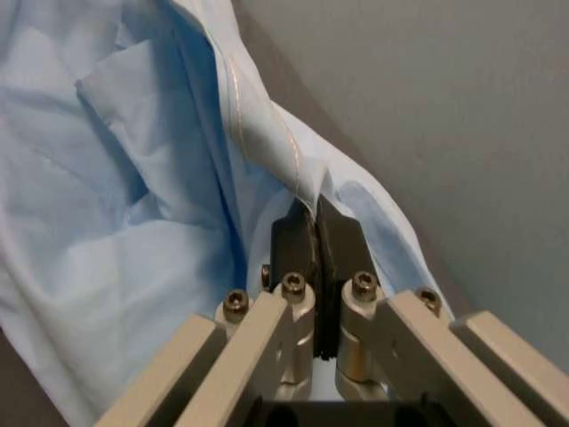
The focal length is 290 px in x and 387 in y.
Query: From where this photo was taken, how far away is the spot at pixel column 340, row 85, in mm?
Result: 587 mm
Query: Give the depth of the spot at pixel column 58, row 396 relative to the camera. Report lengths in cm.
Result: 15.9 cm
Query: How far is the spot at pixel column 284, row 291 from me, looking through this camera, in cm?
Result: 8.9 cm
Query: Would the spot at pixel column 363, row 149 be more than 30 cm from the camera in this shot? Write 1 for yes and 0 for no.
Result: 1
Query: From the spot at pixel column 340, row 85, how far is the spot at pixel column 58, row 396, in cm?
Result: 56.2 cm
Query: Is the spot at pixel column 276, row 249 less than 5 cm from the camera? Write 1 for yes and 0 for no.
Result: 0
